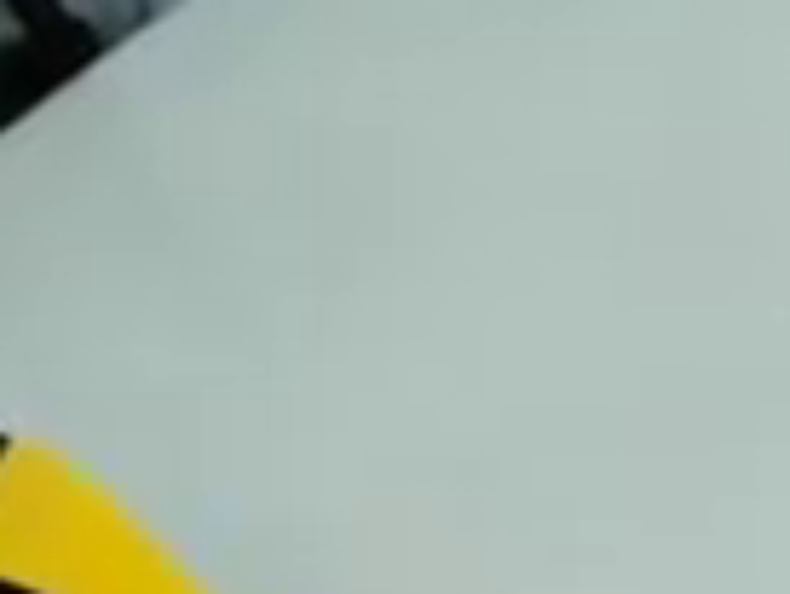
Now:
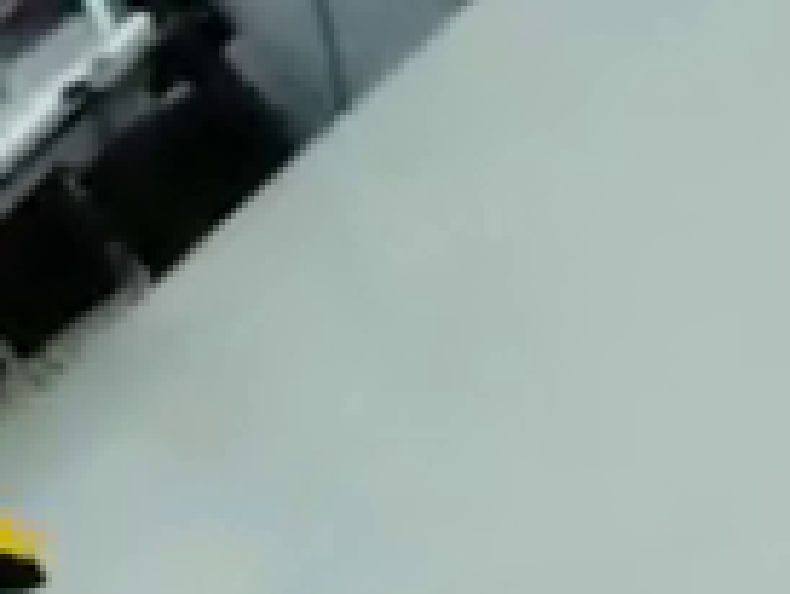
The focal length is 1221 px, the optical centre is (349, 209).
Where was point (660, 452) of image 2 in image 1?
[330, 335]
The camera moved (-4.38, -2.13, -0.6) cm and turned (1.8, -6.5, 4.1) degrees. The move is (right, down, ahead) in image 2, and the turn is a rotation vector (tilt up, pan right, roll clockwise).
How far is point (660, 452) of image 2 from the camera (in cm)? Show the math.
Match in image 1: (330, 335)
Lens distortion: too large to triangulate
Depth by eye ≈ 27.6 cm
